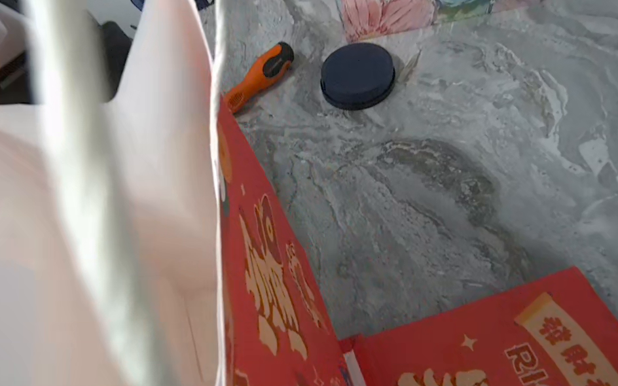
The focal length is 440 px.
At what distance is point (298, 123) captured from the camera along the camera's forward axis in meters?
0.511

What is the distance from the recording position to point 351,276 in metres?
0.404

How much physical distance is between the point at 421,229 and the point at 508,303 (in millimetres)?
85

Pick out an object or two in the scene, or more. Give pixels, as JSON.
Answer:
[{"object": "rope handle", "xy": [92, 139]}]

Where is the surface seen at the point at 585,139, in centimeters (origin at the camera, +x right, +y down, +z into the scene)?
(23.8, -4.5, 44.5)

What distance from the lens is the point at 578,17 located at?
527 mm

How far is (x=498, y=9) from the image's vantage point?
0.548 metres

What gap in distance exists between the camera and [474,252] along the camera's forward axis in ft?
1.319

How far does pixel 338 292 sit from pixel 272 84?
0.267 m

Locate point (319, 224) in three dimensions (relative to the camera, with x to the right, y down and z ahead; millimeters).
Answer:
(5, 28, 437)

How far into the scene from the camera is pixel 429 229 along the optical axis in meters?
0.418

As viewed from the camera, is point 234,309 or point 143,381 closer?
point 143,381

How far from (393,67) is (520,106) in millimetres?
127

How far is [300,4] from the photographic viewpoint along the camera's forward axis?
2.076 ft

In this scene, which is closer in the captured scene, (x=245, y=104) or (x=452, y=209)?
(x=452, y=209)

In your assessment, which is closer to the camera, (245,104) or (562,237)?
(562,237)

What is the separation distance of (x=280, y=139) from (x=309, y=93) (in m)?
0.069

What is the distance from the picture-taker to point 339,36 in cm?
58.0
